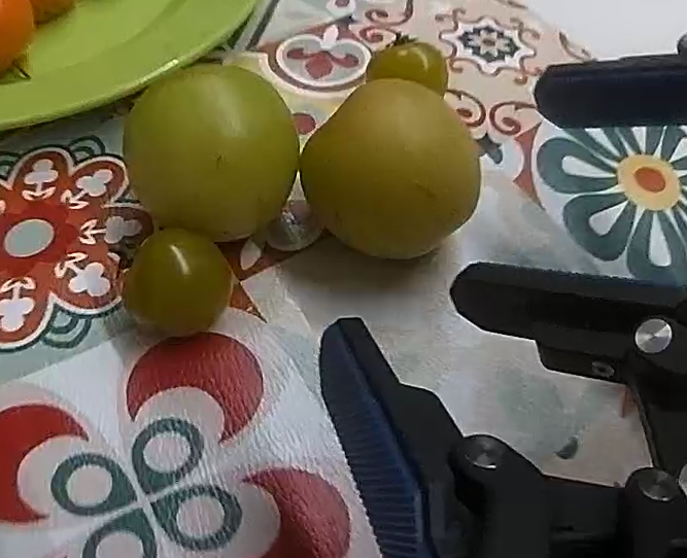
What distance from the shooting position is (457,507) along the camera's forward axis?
0.083 metres

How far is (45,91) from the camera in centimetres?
19.2

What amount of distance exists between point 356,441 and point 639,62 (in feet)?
0.382

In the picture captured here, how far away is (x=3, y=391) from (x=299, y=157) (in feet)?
0.341

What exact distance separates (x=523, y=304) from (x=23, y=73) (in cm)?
19.5

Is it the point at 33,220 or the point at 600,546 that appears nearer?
the point at 600,546

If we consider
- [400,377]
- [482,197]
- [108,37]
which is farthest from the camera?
[108,37]

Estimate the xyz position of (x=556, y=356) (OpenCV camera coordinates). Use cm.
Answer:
(4.2, 1.6, 11.9)

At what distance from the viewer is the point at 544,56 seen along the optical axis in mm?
255

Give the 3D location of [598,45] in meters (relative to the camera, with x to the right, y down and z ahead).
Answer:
(0.125, -0.099, 0.266)

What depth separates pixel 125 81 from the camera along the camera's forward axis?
0.192 m

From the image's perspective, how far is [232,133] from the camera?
155mm

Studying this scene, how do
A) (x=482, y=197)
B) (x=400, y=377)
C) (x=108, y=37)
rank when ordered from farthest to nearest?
(x=108, y=37) → (x=482, y=197) → (x=400, y=377)

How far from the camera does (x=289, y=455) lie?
15.4cm

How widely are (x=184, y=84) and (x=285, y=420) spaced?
90 mm

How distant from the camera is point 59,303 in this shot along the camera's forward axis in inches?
6.60

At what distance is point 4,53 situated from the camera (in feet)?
0.635

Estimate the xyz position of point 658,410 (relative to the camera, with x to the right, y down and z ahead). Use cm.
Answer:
(5.5, 2.4, 9.8)

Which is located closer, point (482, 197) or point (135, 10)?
point (482, 197)

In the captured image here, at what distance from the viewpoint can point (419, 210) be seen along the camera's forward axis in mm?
162

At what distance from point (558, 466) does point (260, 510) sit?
78 mm

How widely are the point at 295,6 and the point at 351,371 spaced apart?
0.199 metres
